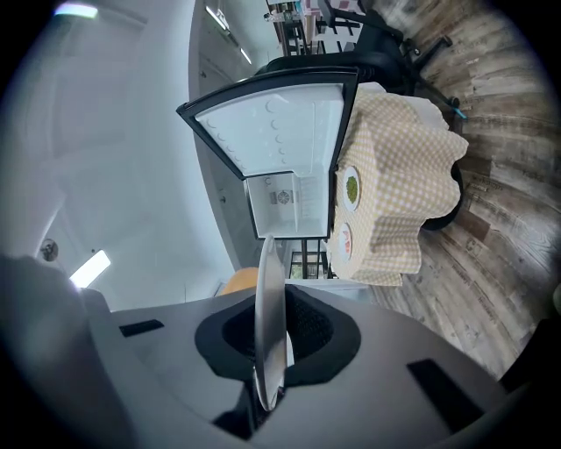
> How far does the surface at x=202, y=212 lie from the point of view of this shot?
179.7 cm
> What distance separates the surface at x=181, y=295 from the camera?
202.9 cm
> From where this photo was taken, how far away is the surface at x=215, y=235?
194.6 cm
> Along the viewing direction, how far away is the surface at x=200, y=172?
150.0 cm
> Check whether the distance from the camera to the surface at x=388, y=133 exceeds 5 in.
yes
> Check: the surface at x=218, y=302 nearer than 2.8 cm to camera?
no
